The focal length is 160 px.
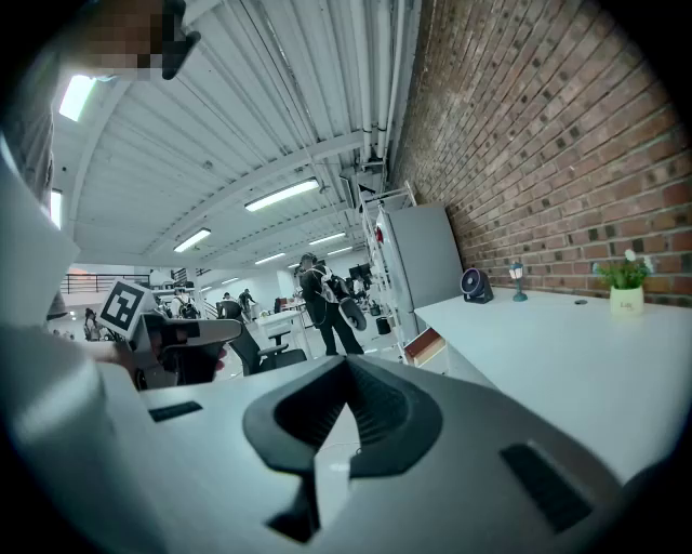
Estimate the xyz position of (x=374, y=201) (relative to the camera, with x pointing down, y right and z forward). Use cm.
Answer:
(-87.2, 33.6, 182.5)

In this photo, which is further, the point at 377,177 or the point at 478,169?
the point at 377,177

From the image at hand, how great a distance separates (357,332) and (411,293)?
2.092 meters

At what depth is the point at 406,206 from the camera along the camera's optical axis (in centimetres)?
197.3

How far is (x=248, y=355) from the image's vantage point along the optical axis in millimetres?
1170

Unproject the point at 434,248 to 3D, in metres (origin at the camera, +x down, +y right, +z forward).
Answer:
(-0.214, 0.693, 1.192)

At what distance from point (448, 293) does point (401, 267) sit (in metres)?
0.438

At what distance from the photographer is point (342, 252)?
4479mm

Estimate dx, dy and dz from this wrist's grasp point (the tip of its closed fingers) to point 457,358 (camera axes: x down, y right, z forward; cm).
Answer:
(34.7, 54.4, 54.2)

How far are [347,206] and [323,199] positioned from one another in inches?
22.55

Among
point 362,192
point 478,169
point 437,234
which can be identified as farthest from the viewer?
point 362,192

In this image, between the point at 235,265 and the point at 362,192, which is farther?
the point at 235,265

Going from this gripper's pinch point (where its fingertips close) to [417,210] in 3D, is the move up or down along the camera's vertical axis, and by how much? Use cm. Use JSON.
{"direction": "up", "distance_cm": 57.6}

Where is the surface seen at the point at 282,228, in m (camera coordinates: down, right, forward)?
(-1.168, -1.587, 3.864)

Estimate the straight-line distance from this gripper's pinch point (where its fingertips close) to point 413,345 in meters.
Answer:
1.082

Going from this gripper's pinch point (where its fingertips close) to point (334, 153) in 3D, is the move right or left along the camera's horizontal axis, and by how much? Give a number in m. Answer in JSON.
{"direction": "left", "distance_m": 0.144}

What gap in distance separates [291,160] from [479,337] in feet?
8.299

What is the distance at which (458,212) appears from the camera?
1091 millimetres

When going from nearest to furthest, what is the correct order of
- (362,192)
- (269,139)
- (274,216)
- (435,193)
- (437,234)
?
(437,234)
(435,193)
(269,139)
(362,192)
(274,216)

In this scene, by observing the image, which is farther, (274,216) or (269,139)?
(274,216)

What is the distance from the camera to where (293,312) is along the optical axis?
2.314 m

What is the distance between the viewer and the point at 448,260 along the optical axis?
117.9 centimetres

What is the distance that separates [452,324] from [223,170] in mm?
2939

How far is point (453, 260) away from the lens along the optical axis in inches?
46.23

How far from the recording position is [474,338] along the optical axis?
475 millimetres

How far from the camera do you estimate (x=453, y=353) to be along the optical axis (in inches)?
25.98

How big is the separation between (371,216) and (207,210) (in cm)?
254.6
